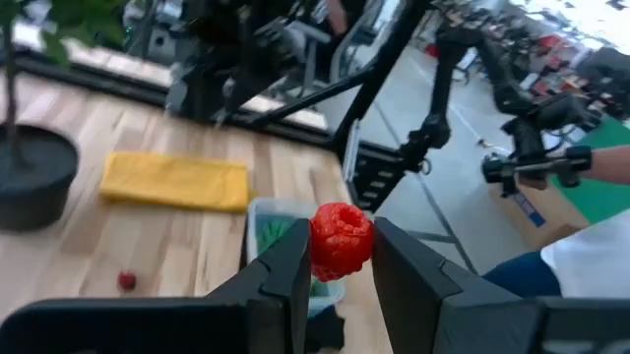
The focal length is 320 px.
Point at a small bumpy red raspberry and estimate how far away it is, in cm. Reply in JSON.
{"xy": [342, 229], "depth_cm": 9.8}
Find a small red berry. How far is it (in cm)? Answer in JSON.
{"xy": [125, 275], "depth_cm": 40.3}
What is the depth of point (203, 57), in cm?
60.0
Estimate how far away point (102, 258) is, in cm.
41.9
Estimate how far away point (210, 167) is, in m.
0.61
